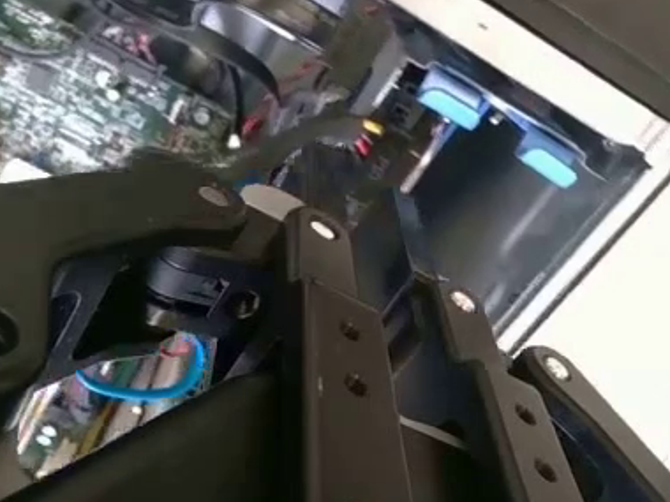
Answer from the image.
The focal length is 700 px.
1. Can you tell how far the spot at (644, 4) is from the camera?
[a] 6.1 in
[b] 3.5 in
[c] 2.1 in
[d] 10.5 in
[a]
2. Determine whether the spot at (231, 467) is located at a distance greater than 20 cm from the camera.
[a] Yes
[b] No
[b]
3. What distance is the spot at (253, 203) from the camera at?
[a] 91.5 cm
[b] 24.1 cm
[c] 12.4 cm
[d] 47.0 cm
[c]
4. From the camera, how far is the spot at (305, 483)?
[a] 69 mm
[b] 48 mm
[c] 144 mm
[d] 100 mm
[a]
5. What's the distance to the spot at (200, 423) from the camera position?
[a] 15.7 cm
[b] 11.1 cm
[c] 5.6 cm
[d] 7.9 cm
[d]
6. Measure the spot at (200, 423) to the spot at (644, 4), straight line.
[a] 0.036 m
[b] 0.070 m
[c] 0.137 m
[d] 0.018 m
[c]
